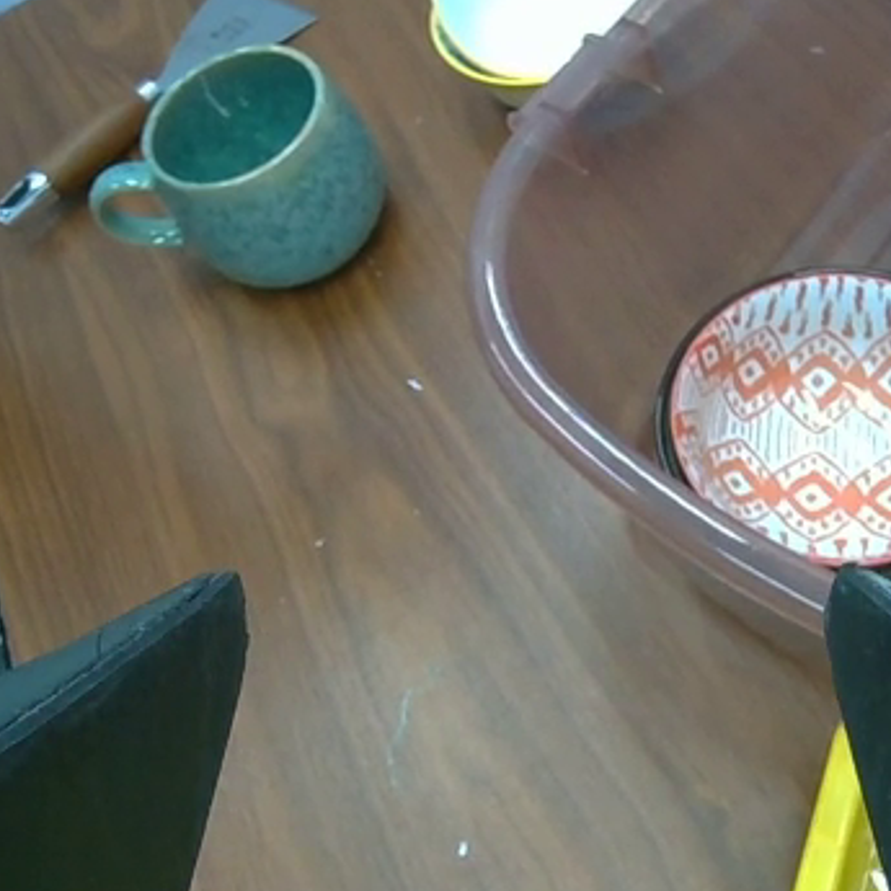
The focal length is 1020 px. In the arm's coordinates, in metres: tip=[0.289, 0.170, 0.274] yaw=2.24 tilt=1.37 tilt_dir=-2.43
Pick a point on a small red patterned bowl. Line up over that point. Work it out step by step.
Small red patterned bowl: at (845, 414)
Going straight down, the gripper lands at: (683, 845)
Gap right in the picture: about 0.077 m
Gap up in the picture: about 0.157 m
Picture right, in the arm's axes = (cos(yaw), sin(yaw)) = (cos(2.24), sin(2.24)) = (-0.620, 0.784)
Picture up, in the arm's axes = (-sin(yaw), cos(yaw)) = (-0.784, -0.620)
Move = gap right * picture right + gap up * picture up = 0.077 * (-0.620, 0.784) + 0.157 * (-0.784, -0.620) = (-0.171, -0.037) m
New position = tip + move = (0.289, 0.170) + (-0.171, -0.037) = (0.118, 0.133) m
Distance to move = sqrt((-0.171)^2 + (-0.037)^2) = 0.175 m
Lined up before the move (within 0.02 m)? 0.175 >= 0.02, so no
